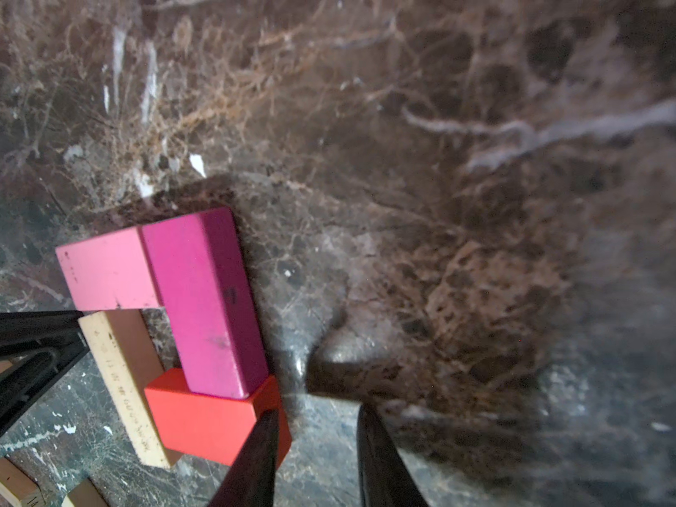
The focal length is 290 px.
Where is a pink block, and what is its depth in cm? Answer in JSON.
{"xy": [193, 245], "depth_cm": 8.9}
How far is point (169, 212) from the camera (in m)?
0.111
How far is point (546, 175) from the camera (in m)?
0.061
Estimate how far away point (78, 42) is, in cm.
10.9
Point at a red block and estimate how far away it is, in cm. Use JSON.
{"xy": [204, 425], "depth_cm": 10.9}
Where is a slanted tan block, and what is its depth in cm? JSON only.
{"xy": [119, 342], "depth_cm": 12.6}
